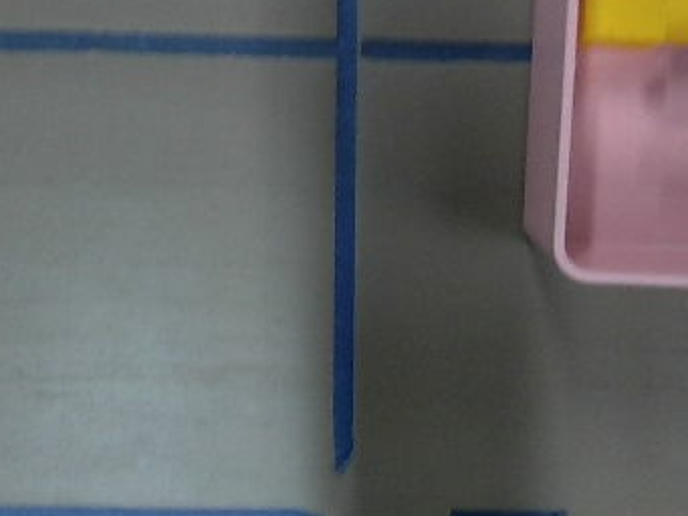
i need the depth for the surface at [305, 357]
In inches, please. 18.5 inches or so.
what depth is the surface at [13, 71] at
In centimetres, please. Its depth is about 45.9 centimetres.
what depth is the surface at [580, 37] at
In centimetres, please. Around 43.9 centimetres.
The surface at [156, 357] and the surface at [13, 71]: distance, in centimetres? It comes to 15.6 centimetres.
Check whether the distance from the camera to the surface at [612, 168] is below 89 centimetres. Yes.
